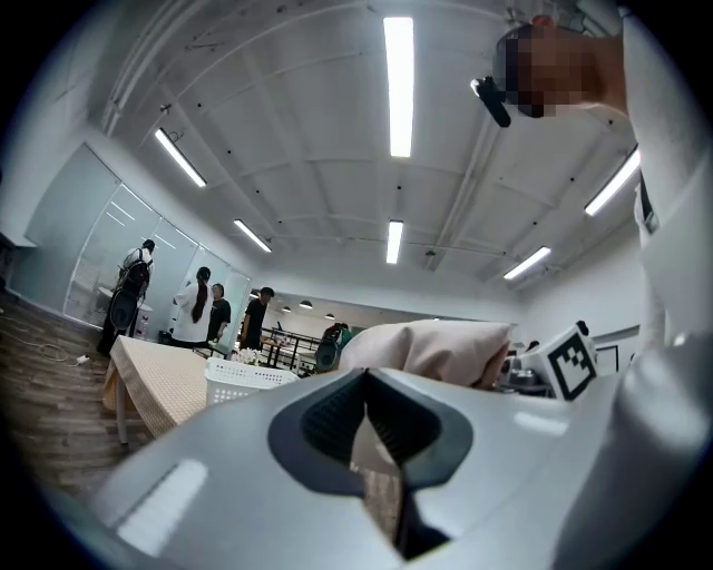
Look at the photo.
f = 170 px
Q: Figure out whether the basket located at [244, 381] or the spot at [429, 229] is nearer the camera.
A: basket located at [244, 381]
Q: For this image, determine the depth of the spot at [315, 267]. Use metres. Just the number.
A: 4.813
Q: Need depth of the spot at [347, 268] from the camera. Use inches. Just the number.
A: 185.3
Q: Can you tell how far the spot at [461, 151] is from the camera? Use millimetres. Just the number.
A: 1724
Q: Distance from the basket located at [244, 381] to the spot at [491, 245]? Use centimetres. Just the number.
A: 454.1
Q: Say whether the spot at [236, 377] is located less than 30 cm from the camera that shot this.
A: no
